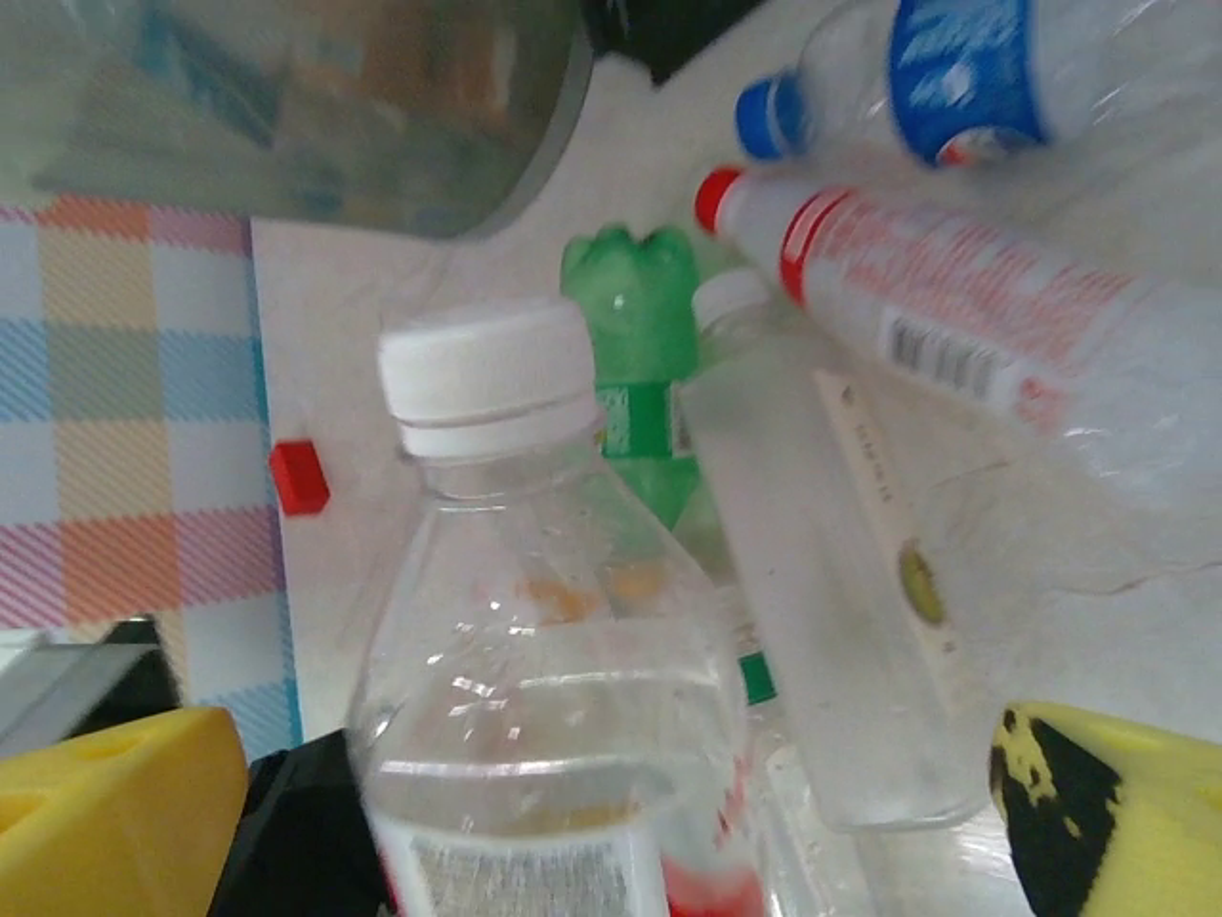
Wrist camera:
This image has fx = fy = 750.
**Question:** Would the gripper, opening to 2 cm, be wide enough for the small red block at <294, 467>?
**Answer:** No.

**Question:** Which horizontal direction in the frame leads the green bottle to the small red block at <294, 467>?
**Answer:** Left.

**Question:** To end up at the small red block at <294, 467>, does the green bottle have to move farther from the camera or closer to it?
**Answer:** Farther.

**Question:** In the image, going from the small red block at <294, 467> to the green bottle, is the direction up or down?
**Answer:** Up.

